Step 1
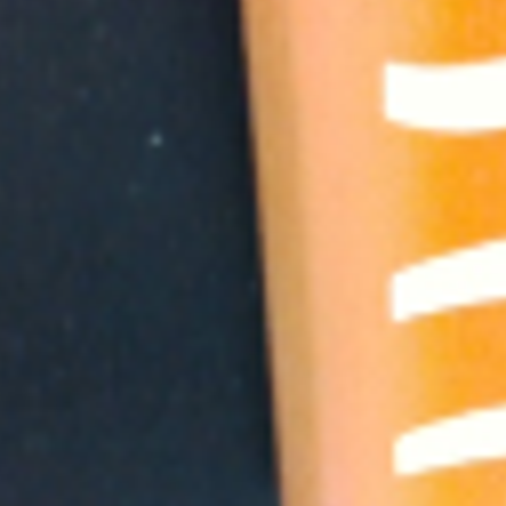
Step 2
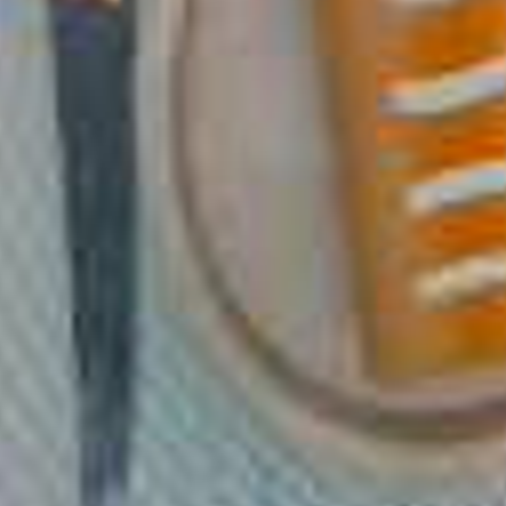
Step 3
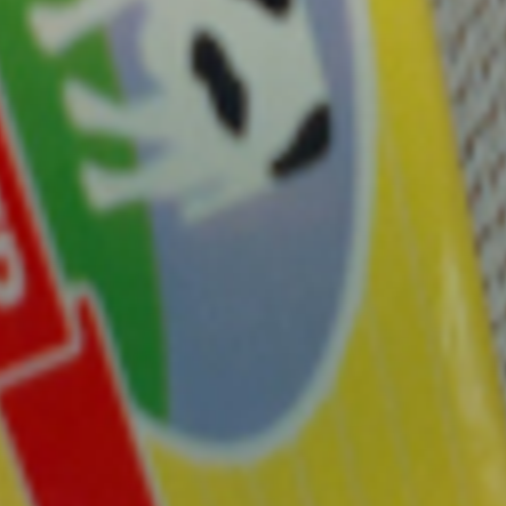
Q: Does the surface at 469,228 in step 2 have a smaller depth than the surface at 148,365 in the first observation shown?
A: nope
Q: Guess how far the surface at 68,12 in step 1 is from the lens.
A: approx. 4 inches
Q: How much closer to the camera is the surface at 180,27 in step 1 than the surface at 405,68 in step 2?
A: 3 inches
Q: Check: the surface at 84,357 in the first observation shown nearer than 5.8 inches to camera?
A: yep
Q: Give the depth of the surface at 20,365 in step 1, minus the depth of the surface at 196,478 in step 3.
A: 2 inches
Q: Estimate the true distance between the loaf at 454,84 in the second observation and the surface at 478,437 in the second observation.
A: approx. 3 inches
